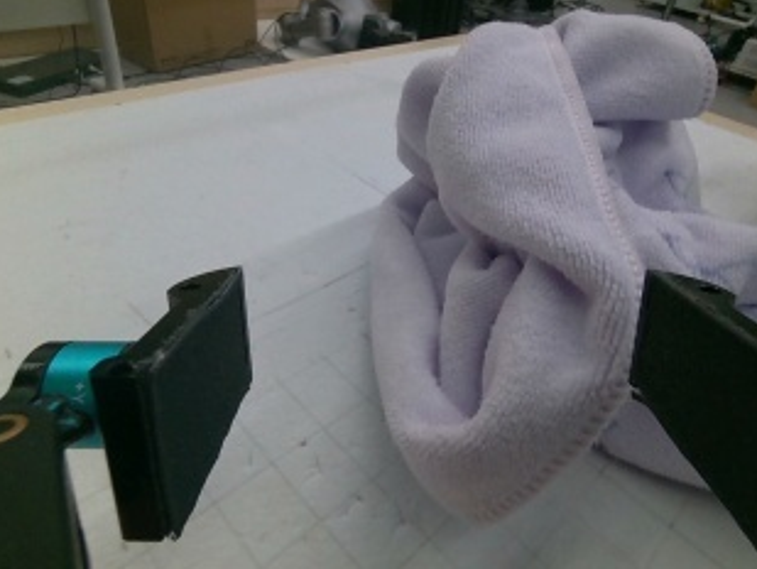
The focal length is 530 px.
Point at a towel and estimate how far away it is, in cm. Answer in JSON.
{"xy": [547, 204], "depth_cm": 13.1}
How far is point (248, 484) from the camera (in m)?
0.157
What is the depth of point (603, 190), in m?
0.134
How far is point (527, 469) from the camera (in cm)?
11.4
